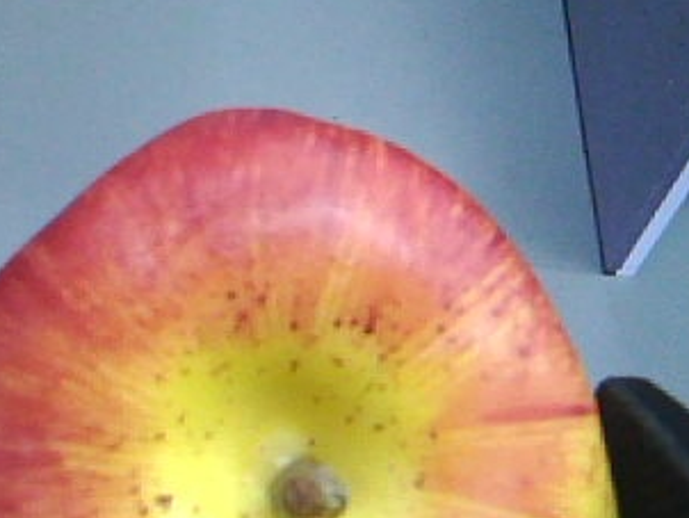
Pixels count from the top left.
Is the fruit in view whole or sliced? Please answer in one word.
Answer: Whole
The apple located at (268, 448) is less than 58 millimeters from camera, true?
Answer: No.
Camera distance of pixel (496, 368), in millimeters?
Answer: It's 119 millimeters away.
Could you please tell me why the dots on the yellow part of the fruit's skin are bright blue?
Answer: They're dark brown, not blue.
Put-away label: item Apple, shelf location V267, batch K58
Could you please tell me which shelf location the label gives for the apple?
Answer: Shelf location V267
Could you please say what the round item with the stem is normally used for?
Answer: Eating as food
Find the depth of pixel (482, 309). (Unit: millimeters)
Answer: Somewhere near 120 millimeters.
